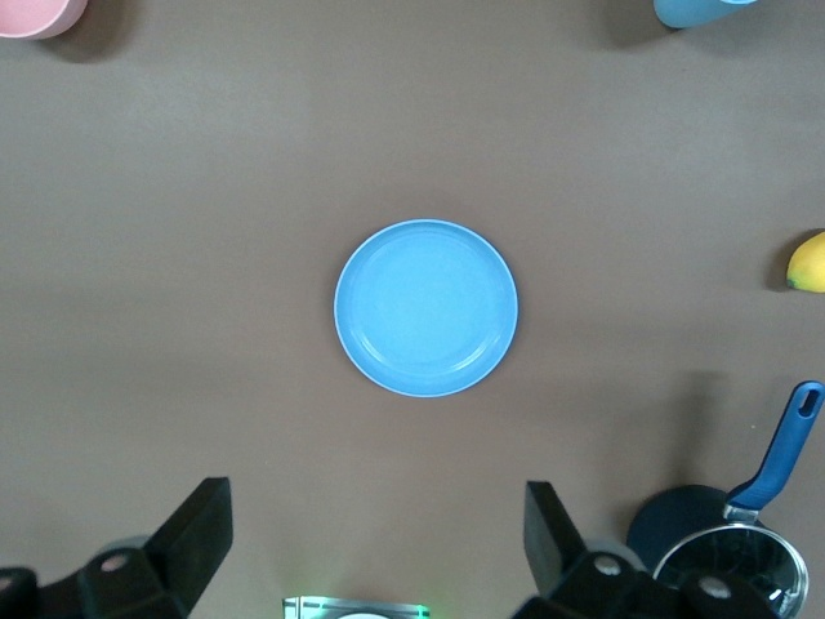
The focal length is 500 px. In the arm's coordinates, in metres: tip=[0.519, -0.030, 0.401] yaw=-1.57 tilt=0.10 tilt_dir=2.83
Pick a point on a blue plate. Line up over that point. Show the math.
Blue plate: at (426, 295)
Spot straight below the gripper: (413, 288)
Error right in the image: about 0.014 m
Error up in the image: about -0.008 m
Image right, in the arm's axes = (cos(yaw), sin(yaw)) = (cos(-1.57), sin(-1.57)) = (0.001, -1.000)
Image up, in the arm's axes = (-sin(yaw), cos(yaw)) = (1.000, 0.001)
Move = error right * image right + error up * image up = 0.014 * (0.001, -1.000) + (-0.008) * (1.000, 0.001) = (-0.008, -0.014) m
Target = tip + move = (0.519, -0.030) + (-0.008, -0.014) = (0.511, -0.044) m
Distance to move = sqrt((-0.008)^2 + (-0.014)^2) = 0.016 m
Lined up to begin with (within 0.02 m)? 0.016 < 0.02, so yes
